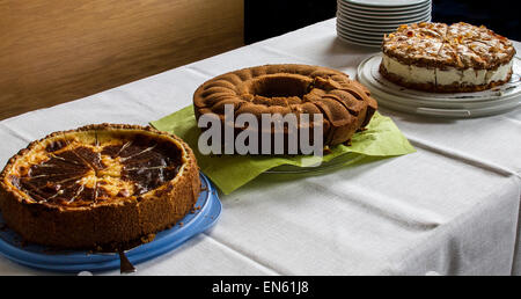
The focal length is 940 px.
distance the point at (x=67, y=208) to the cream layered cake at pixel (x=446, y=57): 0.75 m
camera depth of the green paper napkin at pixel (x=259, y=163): 1.43 m
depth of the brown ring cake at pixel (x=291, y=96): 1.58 m
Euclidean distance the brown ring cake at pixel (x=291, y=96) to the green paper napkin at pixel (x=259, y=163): 0.19 m
